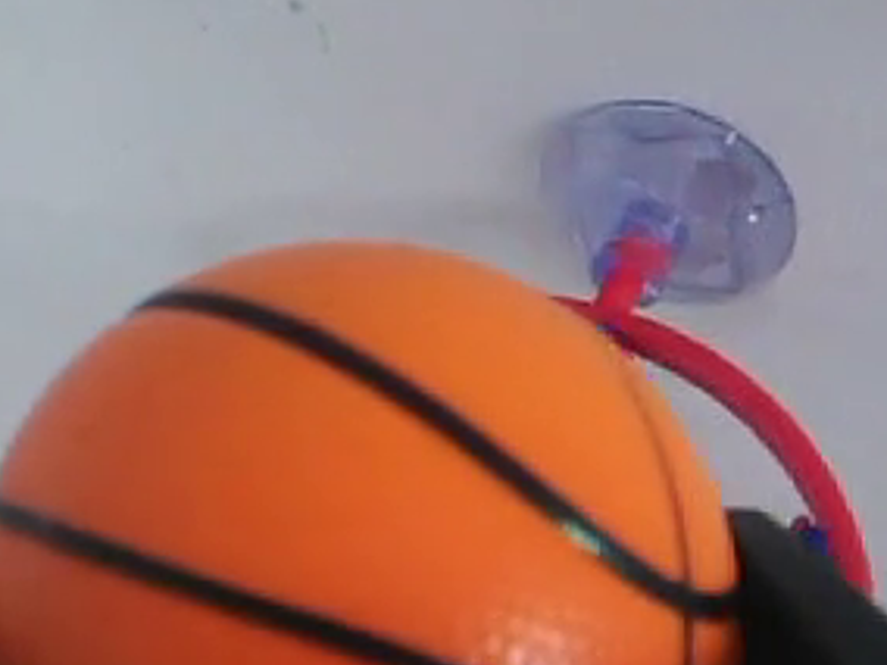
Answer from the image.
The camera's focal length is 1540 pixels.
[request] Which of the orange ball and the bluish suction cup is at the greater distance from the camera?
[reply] the bluish suction cup
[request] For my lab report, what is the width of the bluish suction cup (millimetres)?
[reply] 35 millimetres
